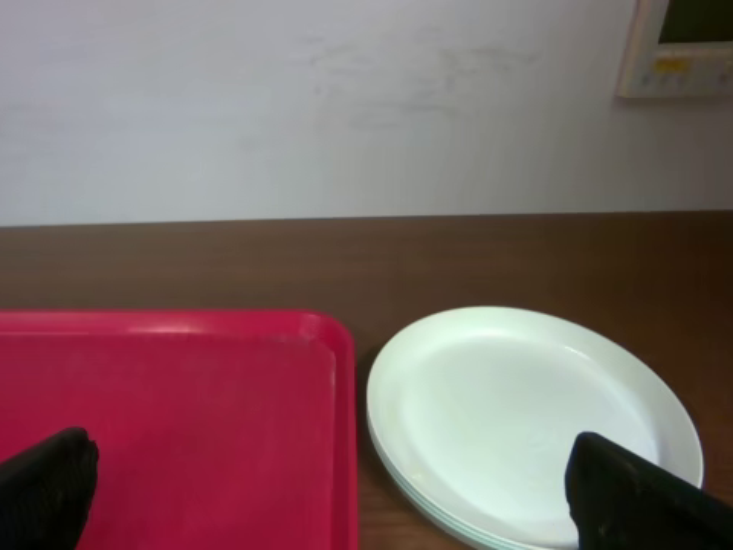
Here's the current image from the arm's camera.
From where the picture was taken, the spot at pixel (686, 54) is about 0.569m away.
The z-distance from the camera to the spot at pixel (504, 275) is 0.509m.
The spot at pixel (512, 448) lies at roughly 0.310m from the camera.
